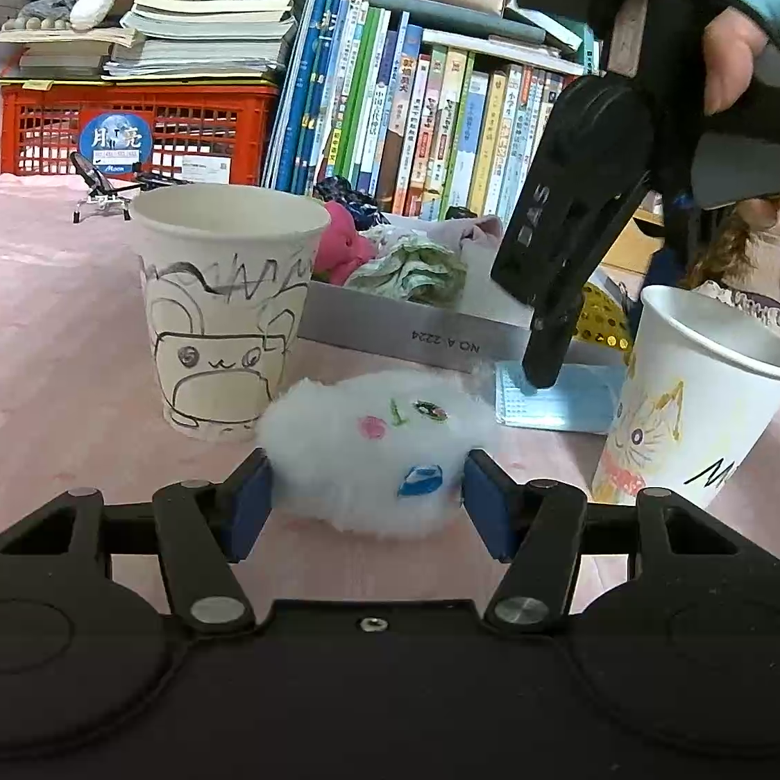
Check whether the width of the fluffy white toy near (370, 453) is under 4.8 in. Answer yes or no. yes
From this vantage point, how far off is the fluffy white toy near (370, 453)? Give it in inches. Approximately 5 in.
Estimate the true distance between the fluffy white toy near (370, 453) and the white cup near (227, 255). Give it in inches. 3 in or so.
